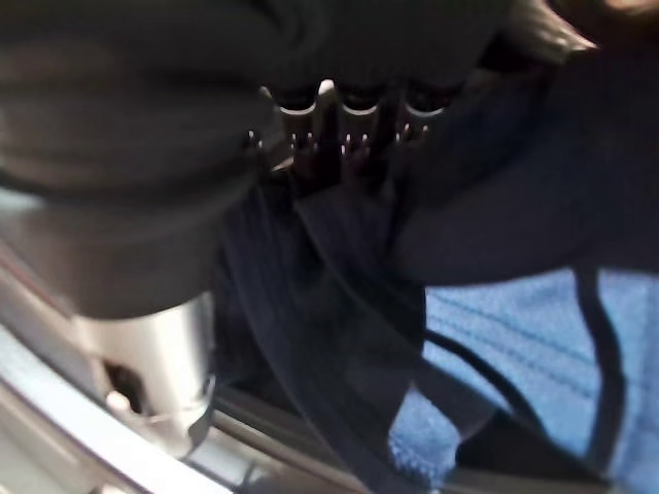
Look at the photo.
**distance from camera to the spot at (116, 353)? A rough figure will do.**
Approximately 10 cm.

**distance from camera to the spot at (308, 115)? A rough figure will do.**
Approximately 12 cm.

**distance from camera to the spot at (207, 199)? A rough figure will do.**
Approximately 7 cm.

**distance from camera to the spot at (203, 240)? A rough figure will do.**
Approximately 8 cm.

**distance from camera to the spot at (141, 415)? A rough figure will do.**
Approximately 11 cm.

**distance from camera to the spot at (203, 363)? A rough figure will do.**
Approximately 11 cm.

